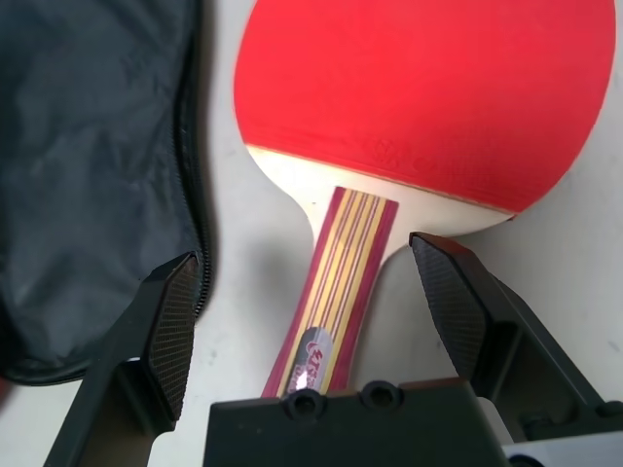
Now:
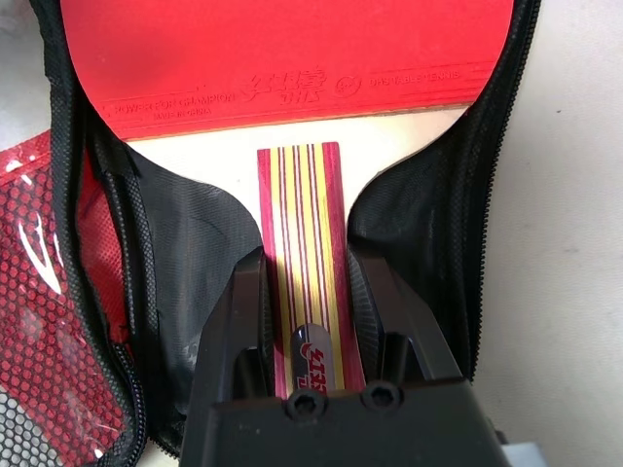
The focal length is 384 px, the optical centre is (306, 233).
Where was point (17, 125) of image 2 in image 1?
out of view
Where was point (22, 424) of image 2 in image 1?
out of view
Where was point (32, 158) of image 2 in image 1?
out of view
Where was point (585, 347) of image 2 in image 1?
[277, 209]
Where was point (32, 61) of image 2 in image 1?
out of view
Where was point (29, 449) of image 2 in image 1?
out of view
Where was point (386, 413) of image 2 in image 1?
on the gripper
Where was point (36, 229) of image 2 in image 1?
out of view
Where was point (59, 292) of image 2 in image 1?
out of view
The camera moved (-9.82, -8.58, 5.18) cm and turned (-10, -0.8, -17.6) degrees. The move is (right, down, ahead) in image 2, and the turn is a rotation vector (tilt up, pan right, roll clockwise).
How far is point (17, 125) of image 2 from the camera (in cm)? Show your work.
Match in image 1: out of view, so can't triangulate
Depth by eye ~ 14.7 cm
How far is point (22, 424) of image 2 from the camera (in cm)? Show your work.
Match in image 1: out of view, so can't triangulate
Depth by eye ~ 14.7 cm
